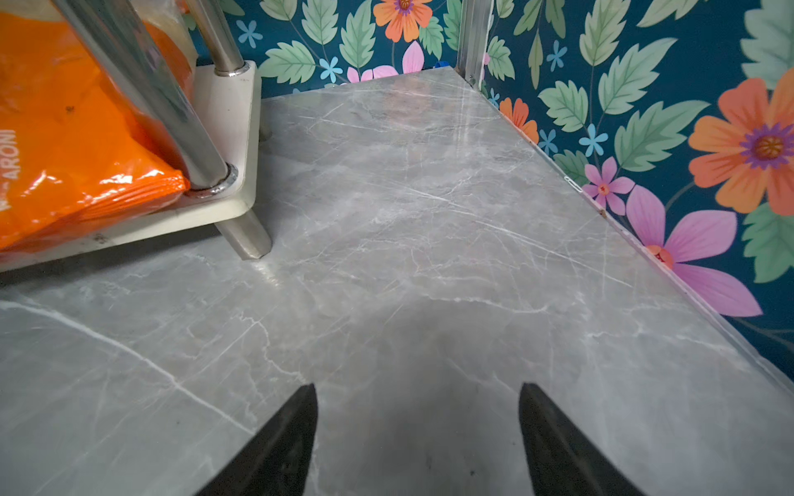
The along-axis distance from the fingertips to the orange macaroni bag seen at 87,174 works out to 6.0 cm.
The separation between the fingertips and the shelf leg seen at 244,231 measures 16.3 cm.
Lining my fingers up with the orange macaroni bag takes a sideways move of 14.1 cm to the left.
